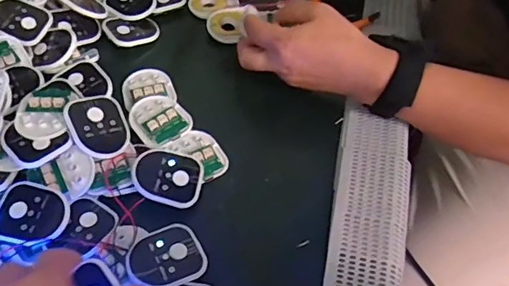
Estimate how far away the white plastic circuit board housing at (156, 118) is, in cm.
46.2
